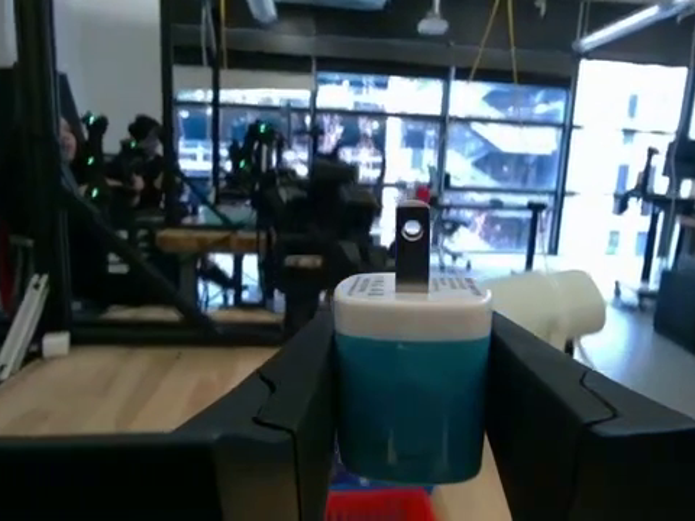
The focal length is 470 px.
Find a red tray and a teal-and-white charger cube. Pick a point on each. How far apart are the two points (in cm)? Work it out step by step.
Red tray: pixel (382, 500), depth ≈ 33.6 cm
Teal-and-white charger cube: pixel (416, 333), depth ≈ 8.4 cm
Difference across the image ≈ 16.0 cm
Depth difference = 33.6 - 8.4 = 25.2 cm
Total distance = sqrt(difference across the image^2 + depth difference^2) = sqrt(16.0^2 + 25.2^2) = 29.9 cm
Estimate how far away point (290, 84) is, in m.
4.13
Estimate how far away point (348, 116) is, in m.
4.29
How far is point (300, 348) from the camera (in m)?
0.09
